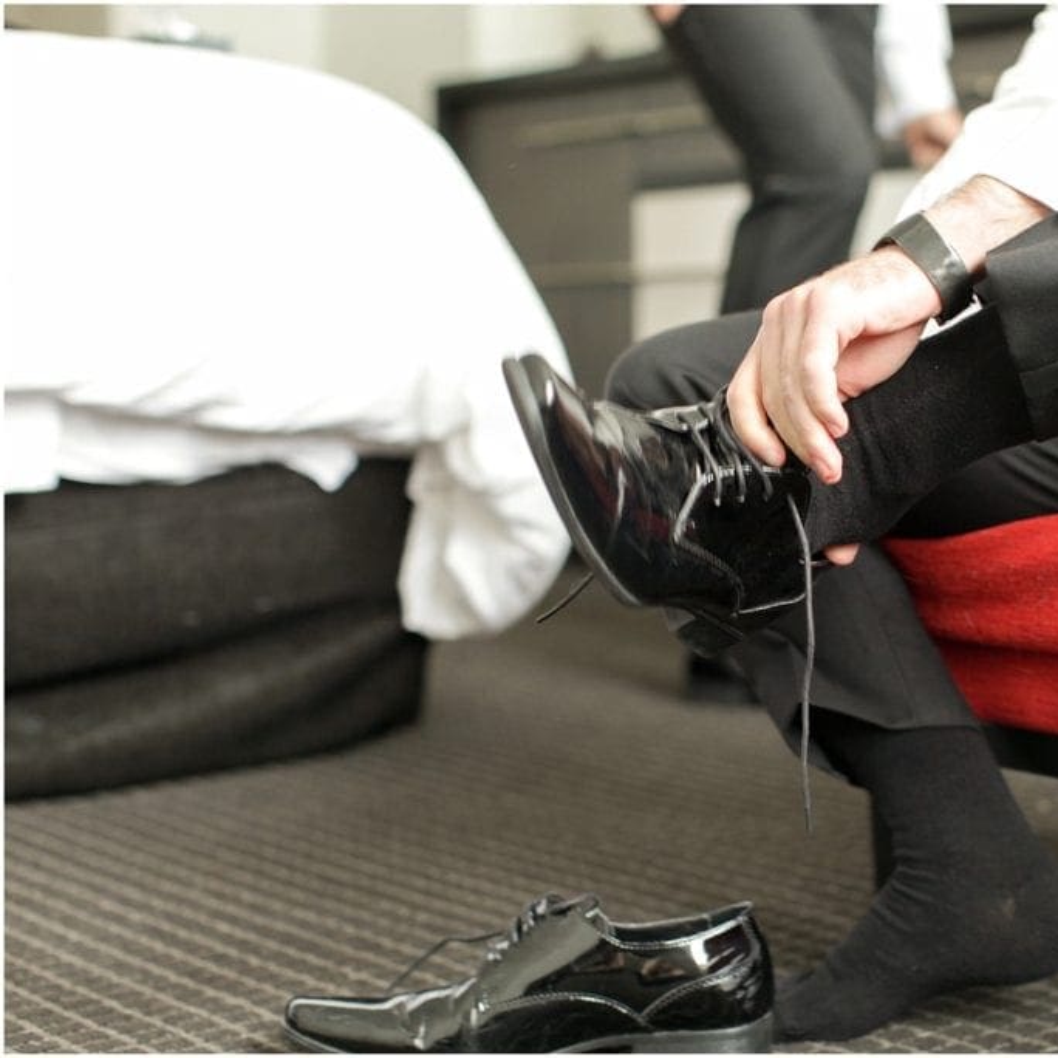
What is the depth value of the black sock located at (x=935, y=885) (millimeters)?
1695 millimeters.
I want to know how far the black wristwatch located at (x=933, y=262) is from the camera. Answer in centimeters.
149.9 centimeters.
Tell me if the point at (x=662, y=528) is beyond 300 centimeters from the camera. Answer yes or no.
No.
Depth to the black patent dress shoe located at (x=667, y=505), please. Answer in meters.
1.491 meters.
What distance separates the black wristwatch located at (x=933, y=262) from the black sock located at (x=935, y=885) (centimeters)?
43.8 centimeters.
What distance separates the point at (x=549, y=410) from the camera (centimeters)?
145.0 centimeters.
